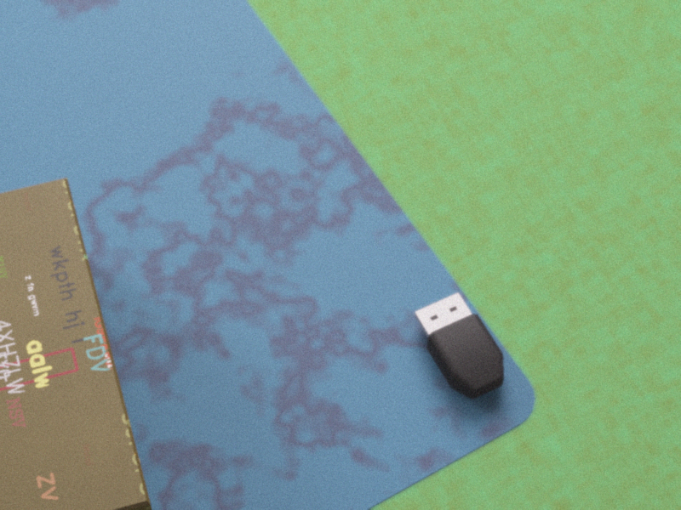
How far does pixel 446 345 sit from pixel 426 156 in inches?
38.32

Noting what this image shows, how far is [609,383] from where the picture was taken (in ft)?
4.283

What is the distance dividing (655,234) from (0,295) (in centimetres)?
102.0

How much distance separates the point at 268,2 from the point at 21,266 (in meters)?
1.110

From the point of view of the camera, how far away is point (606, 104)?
145.3 cm

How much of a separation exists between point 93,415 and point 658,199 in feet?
3.449

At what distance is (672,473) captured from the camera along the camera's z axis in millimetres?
1264

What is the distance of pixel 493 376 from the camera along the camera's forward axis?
45.2 centimetres

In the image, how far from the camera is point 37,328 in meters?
0.419

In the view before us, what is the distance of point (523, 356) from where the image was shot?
131.8 centimetres

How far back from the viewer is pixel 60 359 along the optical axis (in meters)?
0.414

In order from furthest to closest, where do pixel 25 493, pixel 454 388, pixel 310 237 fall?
pixel 310 237
pixel 454 388
pixel 25 493

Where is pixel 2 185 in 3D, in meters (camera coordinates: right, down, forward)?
(-0.102, -0.021, 0.495)

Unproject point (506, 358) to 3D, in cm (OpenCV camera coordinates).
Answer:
(4.7, 2.9, 46.5)

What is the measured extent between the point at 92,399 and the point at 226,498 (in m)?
0.054

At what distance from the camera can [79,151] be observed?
1.647 ft

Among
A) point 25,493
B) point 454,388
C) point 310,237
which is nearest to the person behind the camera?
point 25,493

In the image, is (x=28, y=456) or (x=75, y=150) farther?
(x=75, y=150)

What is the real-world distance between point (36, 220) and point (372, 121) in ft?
3.337

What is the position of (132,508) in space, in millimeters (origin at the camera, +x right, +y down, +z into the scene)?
(-50, 61, 394)

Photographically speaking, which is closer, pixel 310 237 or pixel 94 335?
pixel 94 335

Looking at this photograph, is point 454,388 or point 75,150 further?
point 75,150

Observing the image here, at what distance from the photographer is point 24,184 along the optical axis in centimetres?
49.5
